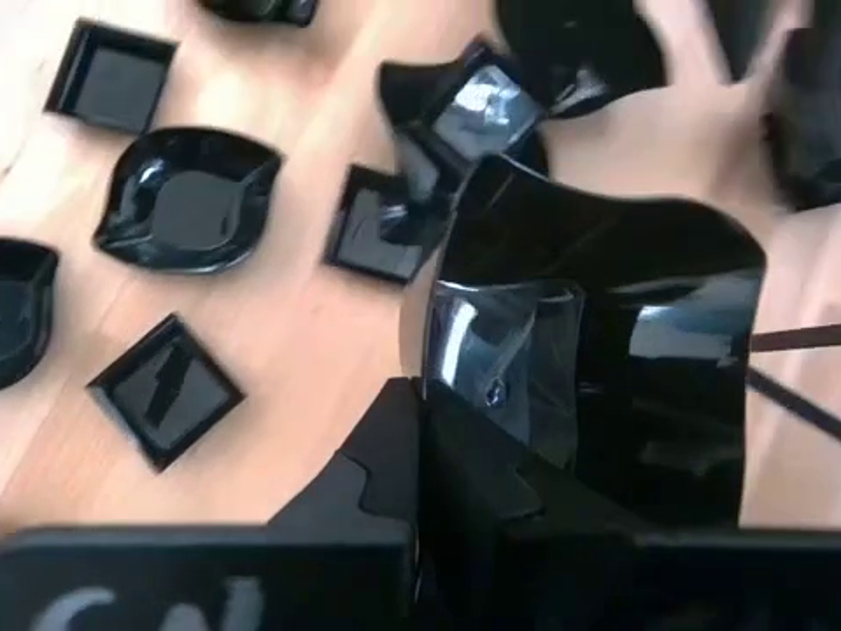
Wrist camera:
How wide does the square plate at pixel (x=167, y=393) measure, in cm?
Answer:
6.0 centimetres
